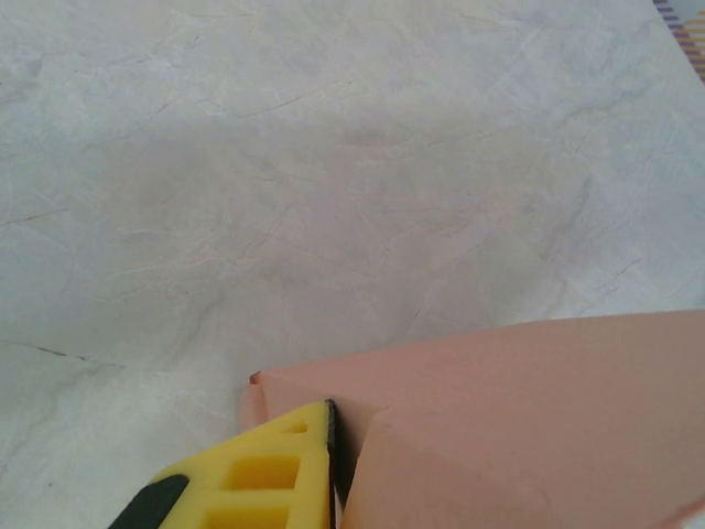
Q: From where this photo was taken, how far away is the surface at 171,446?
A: 17.3 centimetres.
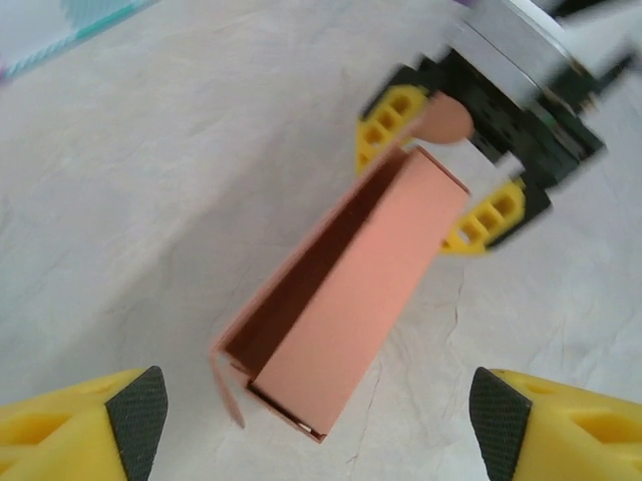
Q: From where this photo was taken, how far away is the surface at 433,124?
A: 20.9 centimetres.
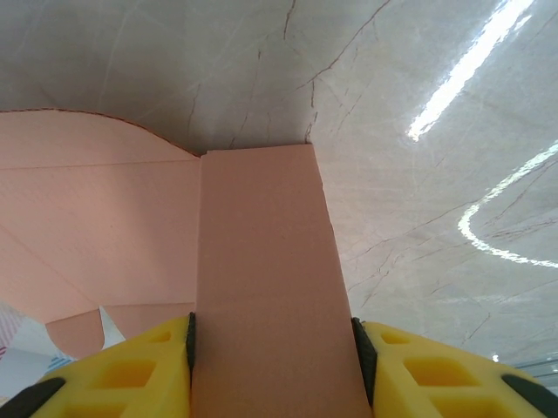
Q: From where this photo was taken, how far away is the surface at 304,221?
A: 10.5 centimetres.
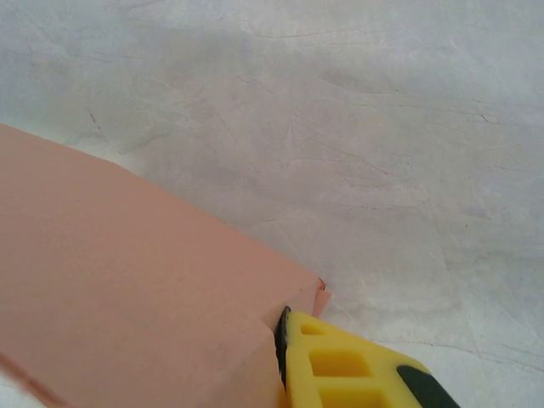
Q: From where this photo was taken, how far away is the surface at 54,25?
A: 29.8 centimetres.
